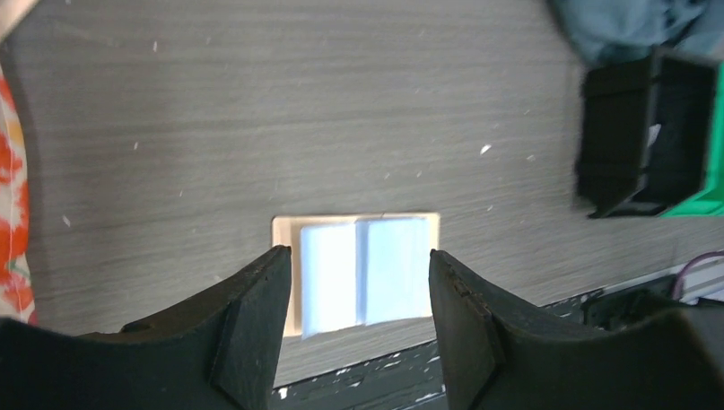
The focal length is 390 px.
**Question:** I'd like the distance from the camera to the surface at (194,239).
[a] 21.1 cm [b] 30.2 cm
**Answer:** [b]

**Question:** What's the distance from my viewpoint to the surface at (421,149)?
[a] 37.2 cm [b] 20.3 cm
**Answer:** [a]

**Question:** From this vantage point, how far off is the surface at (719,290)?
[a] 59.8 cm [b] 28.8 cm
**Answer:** [a]

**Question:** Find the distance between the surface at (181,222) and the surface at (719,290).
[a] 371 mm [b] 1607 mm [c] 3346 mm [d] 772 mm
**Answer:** [d]

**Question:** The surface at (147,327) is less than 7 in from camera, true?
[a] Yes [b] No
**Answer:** [a]

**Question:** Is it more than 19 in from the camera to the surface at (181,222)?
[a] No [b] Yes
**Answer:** [a]

